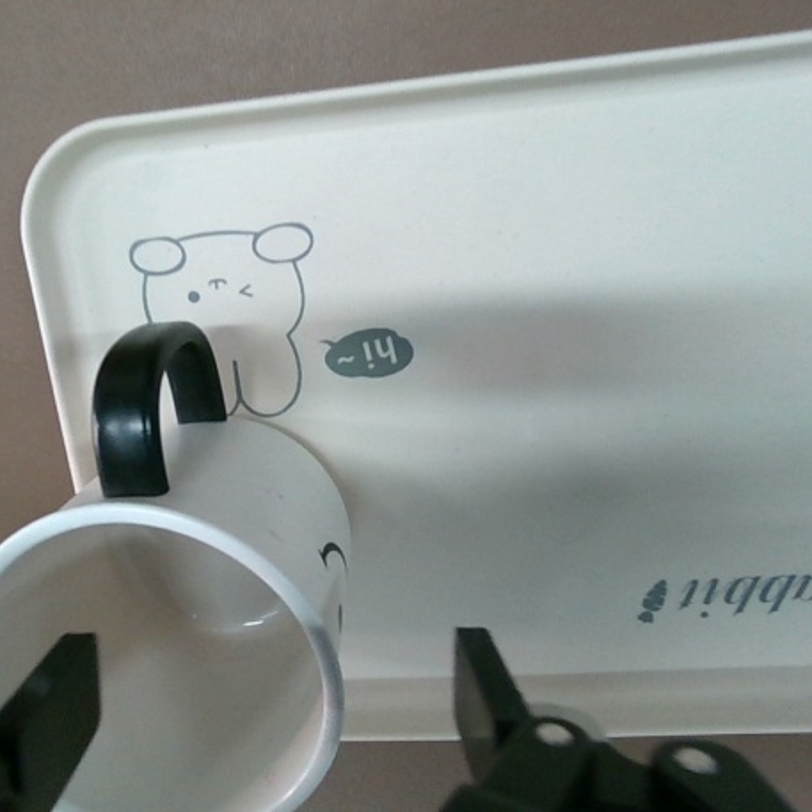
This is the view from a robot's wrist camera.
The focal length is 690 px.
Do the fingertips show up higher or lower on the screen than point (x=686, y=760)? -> higher
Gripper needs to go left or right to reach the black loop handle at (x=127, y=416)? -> left
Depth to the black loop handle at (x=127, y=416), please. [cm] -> 16.3
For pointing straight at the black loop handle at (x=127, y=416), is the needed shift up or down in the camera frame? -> up
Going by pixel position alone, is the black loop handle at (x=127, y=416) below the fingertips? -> no
